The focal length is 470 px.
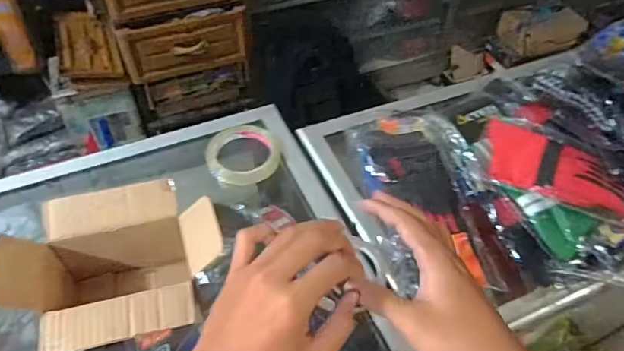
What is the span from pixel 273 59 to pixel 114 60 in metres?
0.568

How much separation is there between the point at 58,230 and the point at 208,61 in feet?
4.287

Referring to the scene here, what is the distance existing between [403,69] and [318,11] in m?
0.630

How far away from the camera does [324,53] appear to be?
6.370 ft

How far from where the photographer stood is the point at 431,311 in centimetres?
34.1

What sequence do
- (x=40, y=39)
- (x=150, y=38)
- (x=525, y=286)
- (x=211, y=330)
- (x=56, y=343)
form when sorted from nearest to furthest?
(x=211, y=330)
(x=56, y=343)
(x=525, y=286)
(x=150, y=38)
(x=40, y=39)

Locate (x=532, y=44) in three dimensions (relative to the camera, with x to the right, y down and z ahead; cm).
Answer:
(102.3, -60.4, 220.7)

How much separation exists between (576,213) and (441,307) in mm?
283

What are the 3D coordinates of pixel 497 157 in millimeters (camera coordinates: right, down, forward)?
(225, -21, 570)

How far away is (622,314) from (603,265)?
1.081 meters

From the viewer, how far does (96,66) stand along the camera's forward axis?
1571mm

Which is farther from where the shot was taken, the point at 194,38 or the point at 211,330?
the point at 194,38

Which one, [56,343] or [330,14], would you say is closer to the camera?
[56,343]

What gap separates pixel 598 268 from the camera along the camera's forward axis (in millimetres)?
538

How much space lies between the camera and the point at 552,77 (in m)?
0.584

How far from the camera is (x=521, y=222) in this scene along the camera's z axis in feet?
1.808

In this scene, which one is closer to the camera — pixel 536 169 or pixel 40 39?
pixel 536 169

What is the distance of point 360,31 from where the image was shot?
2.045 meters

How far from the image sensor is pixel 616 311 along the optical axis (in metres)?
1.397

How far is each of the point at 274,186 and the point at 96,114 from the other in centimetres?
110.6

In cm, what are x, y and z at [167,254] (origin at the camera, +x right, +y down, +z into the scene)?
(-15.8, 8.7, 50.5)

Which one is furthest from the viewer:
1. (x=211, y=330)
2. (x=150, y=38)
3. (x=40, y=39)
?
(x=40, y=39)

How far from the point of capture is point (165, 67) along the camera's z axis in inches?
64.17
